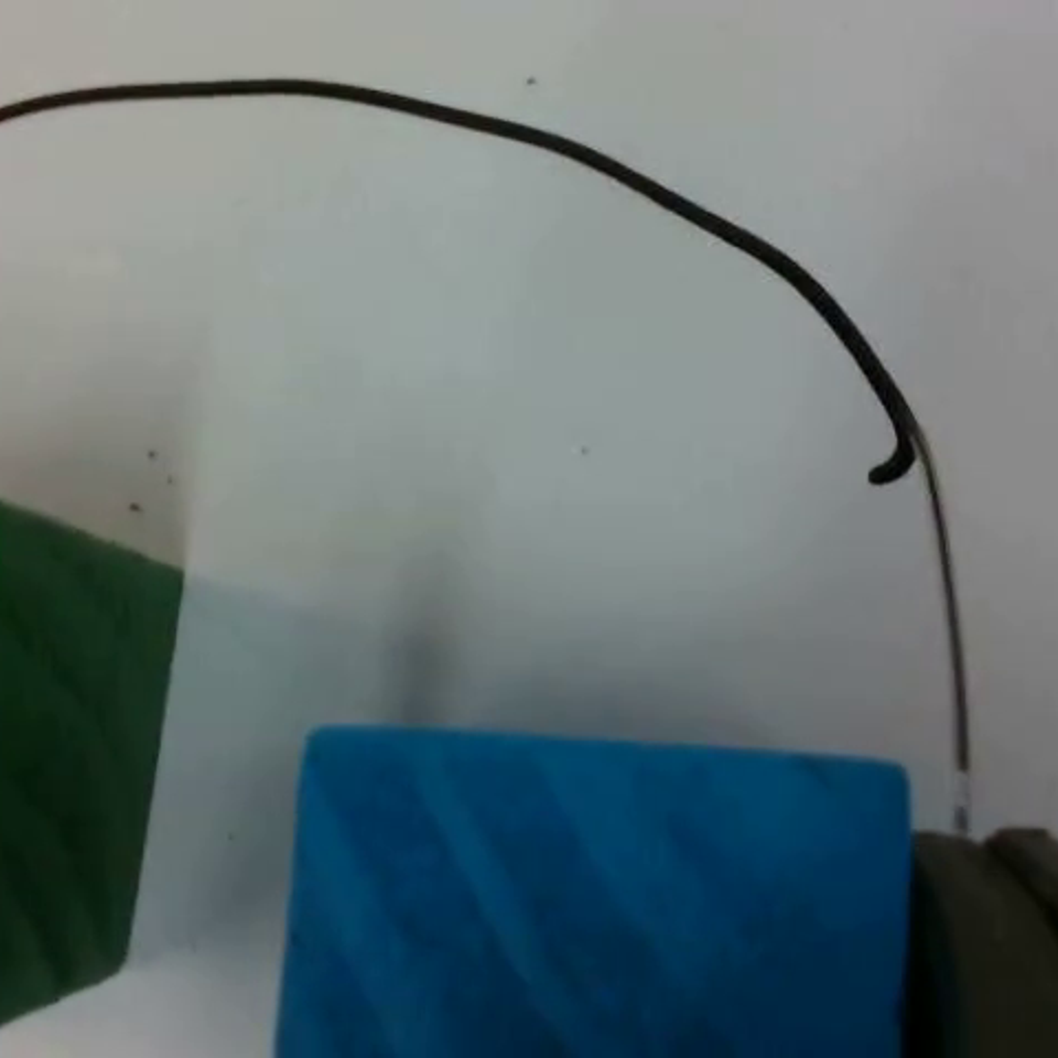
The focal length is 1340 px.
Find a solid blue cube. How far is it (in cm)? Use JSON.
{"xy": [512, 893], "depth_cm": 10.1}
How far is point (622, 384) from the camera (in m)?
0.17
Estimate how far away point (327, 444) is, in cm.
17.0
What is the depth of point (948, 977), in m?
0.09
